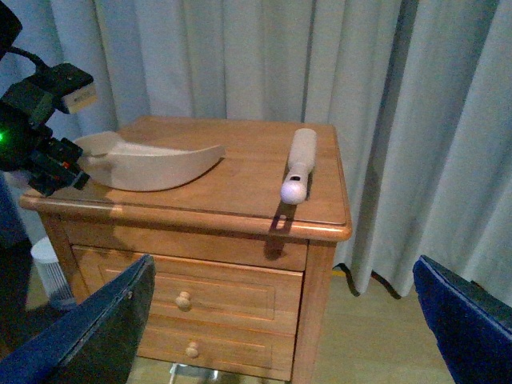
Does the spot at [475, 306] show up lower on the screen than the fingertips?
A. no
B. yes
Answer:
B.
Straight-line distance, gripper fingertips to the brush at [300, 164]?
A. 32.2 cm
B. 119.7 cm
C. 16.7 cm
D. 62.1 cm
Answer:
A.
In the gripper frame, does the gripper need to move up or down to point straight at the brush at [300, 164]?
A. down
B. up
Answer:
A.
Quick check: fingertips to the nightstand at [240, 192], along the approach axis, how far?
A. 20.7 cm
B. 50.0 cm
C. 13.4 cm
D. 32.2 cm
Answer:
D.
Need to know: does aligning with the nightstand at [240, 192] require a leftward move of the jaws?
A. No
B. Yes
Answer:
B.
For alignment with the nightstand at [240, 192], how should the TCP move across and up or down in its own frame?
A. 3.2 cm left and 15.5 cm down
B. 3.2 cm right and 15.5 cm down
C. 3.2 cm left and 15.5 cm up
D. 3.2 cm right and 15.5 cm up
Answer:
A.
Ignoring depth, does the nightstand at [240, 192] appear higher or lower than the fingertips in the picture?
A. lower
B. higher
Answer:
B.
